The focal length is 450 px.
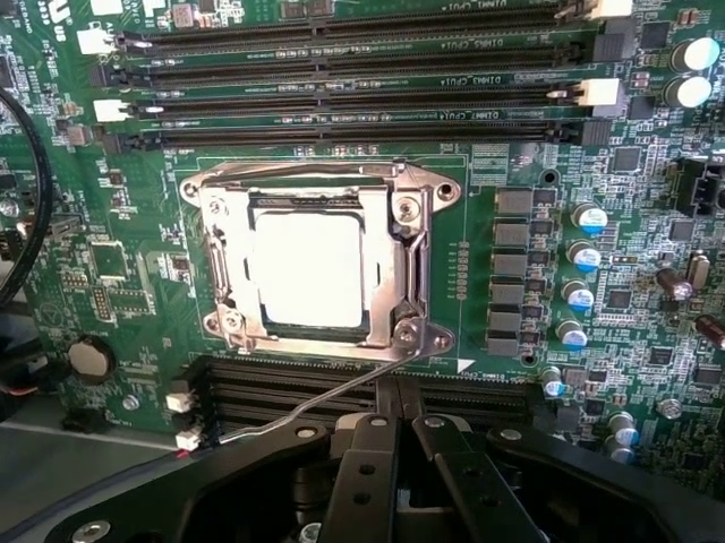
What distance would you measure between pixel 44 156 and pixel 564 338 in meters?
0.199

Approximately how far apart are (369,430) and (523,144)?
0.098 metres

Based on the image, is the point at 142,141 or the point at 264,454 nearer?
the point at 264,454

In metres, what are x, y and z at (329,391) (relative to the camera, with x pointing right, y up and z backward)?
(-0.014, -0.048, -0.184)

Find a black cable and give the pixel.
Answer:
[42, 216]

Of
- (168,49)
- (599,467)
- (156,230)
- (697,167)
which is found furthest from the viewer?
(156,230)

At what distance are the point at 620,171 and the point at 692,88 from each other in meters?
0.027

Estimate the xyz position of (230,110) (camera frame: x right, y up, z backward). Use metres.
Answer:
(-0.046, 0.058, -0.154)

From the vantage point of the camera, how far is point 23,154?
0.589 feet

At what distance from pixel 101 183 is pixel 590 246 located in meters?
0.183

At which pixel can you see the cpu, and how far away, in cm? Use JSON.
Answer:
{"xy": [308, 270], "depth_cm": 16.3}

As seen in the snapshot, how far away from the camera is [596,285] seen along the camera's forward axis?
15.1cm

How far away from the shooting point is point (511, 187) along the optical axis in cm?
14.5

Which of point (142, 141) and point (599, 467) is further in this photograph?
point (142, 141)

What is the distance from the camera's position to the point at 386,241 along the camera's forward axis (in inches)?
6.02

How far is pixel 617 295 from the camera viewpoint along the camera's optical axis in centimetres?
15.0

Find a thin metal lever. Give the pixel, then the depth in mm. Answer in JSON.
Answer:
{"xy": [344, 386], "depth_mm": 179}

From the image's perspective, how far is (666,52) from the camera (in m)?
0.124

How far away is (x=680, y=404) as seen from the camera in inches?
6.26

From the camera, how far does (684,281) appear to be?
0.444 ft
